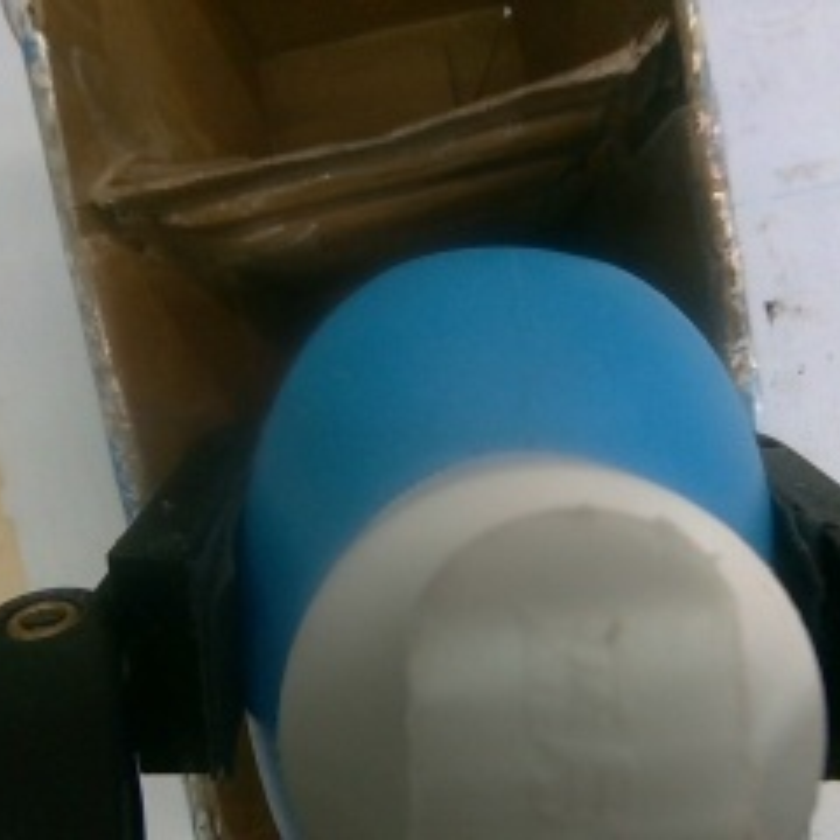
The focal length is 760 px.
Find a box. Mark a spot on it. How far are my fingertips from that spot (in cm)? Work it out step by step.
Where the fingertips would meet: pixel (471, 471), depth ~ 11.4 cm
Box: pixel (218, 218), depth ~ 16.0 cm
Ahead = object depth - fingertip depth = 16.0 - 11.4 = 4.6 cm
Right of the fingertips ~ -4.9 cm
Down from the fingertips ~ -5.0 cm
Distance = sqrt(ahead**2 + right**2 + down**2) = sqrt(4.6**2 + (-4.9)**2 + (-5.0)**2) = 8.4 cm
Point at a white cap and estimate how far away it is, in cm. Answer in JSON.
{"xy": [551, 684], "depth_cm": 5.4}
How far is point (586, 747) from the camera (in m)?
0.053
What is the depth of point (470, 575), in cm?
5.8
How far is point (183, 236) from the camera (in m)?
0.164
